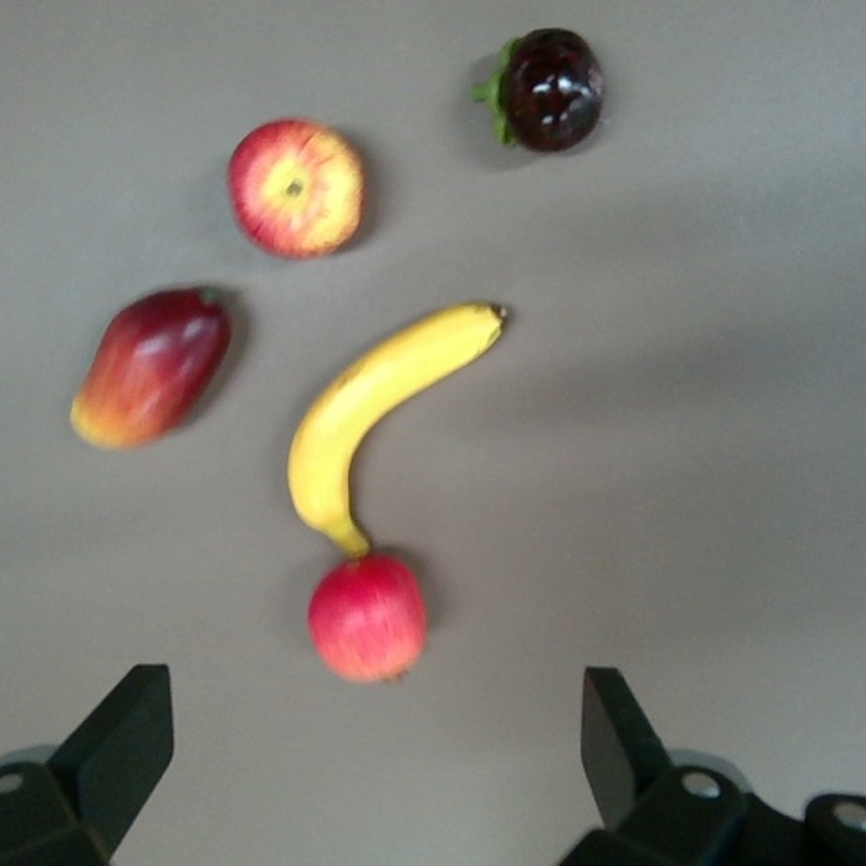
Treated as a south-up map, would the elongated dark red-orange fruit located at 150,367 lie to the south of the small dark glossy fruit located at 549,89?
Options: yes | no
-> no
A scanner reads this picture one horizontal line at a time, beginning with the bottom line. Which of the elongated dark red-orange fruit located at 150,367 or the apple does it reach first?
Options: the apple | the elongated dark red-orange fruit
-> the elongated dark red-orange fruit
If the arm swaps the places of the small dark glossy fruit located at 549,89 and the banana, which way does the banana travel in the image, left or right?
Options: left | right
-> right
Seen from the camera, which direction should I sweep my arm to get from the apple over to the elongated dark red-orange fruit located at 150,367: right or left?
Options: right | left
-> left
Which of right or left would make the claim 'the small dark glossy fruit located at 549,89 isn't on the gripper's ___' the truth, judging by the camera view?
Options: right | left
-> left
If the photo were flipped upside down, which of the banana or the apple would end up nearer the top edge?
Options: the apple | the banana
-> the banana
